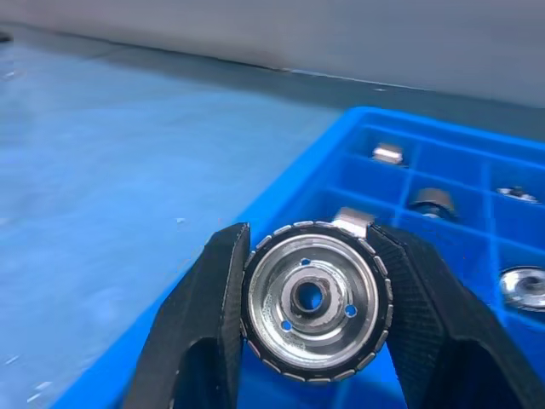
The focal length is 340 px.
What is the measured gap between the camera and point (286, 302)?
0.09 meters

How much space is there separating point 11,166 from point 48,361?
0.22 meters

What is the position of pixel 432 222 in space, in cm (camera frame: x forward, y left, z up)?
(18.8, -9.0, -0.9)

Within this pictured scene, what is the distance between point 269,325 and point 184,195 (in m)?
0.20

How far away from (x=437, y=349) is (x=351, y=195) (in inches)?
5.83

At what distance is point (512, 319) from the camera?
139mm

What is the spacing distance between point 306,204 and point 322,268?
0.351ft

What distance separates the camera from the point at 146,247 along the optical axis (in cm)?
21.8

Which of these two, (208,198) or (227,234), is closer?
(227,234)

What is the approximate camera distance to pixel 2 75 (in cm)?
48.6

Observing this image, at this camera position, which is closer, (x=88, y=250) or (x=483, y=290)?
(x=483, y=290)

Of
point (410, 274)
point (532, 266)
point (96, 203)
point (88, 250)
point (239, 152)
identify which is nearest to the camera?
point (410, 274)

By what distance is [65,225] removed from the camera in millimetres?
231

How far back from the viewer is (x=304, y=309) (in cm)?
8.4

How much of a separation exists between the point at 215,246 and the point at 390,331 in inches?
1.93

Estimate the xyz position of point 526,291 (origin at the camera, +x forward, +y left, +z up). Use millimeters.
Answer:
(166, -127, -43)

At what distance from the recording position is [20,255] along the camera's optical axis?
204 millimetres

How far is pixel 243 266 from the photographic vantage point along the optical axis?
0.09 m

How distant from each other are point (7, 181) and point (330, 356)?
0.31 m

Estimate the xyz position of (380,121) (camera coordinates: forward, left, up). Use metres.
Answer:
(0.272, -0.087, 0.069)

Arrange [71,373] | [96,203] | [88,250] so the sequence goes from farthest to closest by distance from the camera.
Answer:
[96,203] → [88,250] → [71,373]

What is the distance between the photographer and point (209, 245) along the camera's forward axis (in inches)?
3.35

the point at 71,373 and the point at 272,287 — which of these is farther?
the point at 71,373
